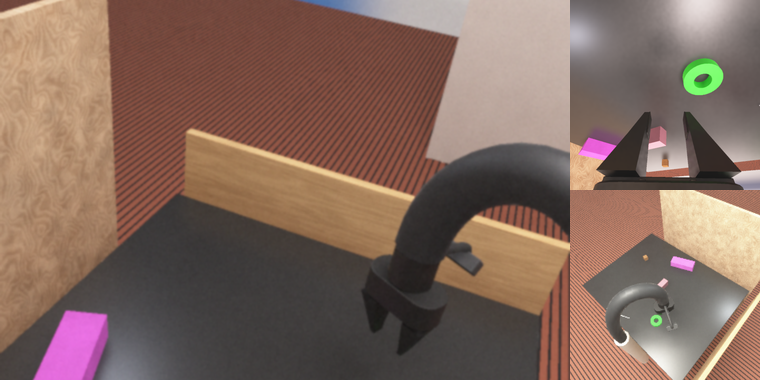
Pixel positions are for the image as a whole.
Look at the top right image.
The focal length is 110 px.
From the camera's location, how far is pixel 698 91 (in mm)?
209

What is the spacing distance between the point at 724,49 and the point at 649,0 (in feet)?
0.43

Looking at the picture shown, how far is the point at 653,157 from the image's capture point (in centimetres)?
53.5

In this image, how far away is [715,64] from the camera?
0.18 meters

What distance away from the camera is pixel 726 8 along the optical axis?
13.8 centimetres

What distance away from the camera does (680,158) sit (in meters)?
0.54

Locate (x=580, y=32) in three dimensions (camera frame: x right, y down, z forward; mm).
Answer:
(-126, -94, 160)

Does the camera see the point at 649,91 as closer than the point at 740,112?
Yes

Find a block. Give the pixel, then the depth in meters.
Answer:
(657,137), 0.312 meters

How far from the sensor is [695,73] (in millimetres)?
182

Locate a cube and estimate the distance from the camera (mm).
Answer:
[665,163], 540 mm

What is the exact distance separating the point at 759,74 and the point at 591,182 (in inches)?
33.90

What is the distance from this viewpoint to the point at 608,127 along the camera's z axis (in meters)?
0.35

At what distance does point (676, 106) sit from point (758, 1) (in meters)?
0.22

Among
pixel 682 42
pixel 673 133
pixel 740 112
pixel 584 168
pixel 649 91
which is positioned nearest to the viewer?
pixel 682 42

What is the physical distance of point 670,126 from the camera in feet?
1.11

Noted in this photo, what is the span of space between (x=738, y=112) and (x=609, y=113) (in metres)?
0.35

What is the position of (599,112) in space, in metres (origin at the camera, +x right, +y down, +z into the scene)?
(-0.179, 0.047, 0.293)

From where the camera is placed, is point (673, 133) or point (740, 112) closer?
point (740, 112)
